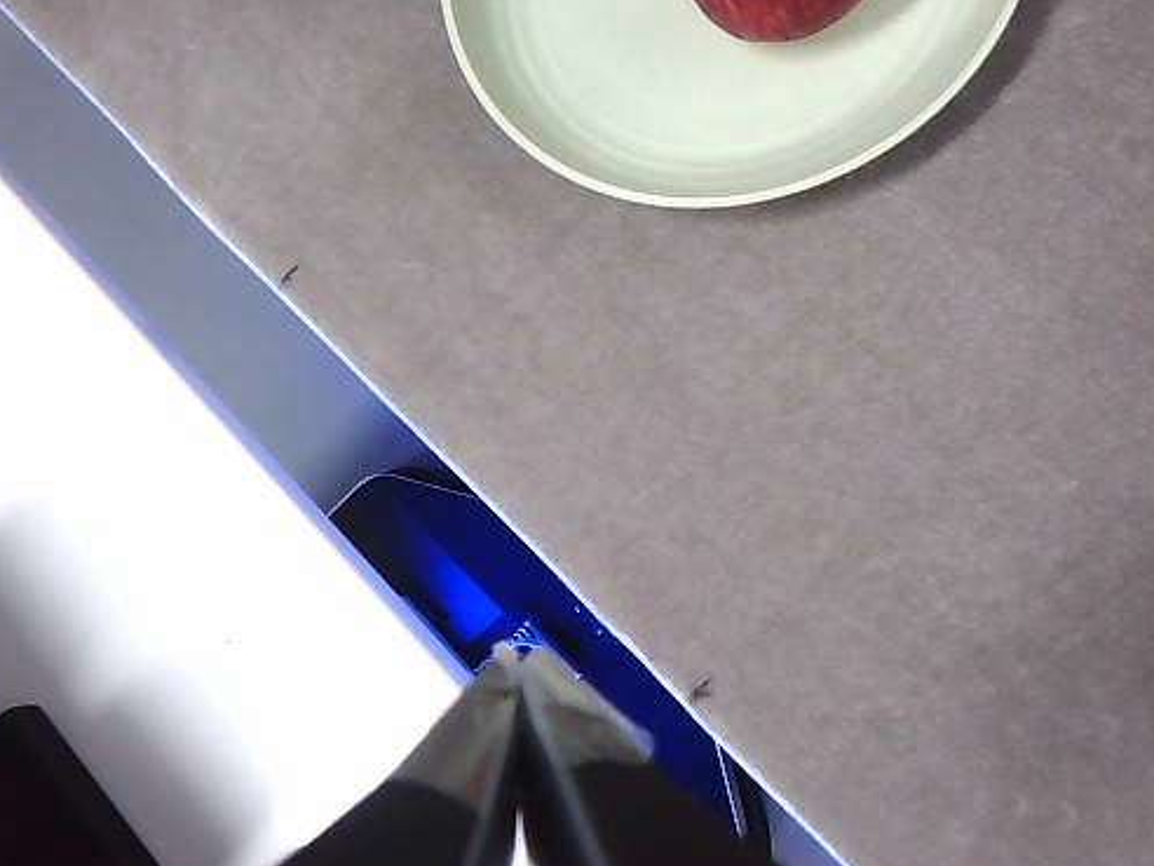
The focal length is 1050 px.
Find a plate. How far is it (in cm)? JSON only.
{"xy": [622, 83], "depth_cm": 38.6}
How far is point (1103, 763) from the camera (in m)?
0.33
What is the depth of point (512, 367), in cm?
38.4
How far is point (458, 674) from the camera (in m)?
0.38
